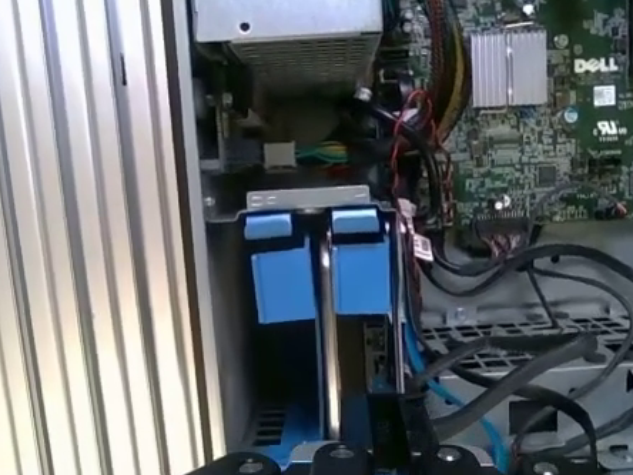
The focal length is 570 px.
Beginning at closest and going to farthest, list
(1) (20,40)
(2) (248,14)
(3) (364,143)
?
(2) (248,14) < (3) (364,143) < (1) (20,40)

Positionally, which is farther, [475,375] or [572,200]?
[572,200]

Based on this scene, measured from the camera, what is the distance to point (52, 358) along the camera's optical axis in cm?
36.4

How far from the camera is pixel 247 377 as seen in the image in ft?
0.910

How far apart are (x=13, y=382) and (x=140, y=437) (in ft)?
0.287

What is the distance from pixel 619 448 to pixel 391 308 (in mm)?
158

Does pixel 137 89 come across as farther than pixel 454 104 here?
Yes

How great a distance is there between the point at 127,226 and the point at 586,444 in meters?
0.286

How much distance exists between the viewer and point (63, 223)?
1.169ft

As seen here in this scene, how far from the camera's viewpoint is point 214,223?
0.200 metres

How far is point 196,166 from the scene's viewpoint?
18.8cm

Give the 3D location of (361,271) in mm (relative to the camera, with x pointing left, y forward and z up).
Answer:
(-16, 205, -12)

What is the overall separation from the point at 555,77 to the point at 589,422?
201mm

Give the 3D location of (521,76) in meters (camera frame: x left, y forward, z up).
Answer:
(-0.119, 0.323, 0.093)

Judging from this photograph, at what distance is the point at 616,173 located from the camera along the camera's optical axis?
336 millimetres

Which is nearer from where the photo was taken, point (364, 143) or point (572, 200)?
point (364, 143)

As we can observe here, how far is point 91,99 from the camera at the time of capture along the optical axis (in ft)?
1.150

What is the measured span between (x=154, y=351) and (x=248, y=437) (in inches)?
4.93

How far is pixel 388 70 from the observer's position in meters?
0.321

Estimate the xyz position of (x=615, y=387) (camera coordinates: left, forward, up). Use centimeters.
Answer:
(-14.6, 26.8, -7.3)

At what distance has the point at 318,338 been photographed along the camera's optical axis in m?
0.218

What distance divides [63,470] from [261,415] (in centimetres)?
17.0

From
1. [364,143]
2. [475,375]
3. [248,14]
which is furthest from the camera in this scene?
[364,143]
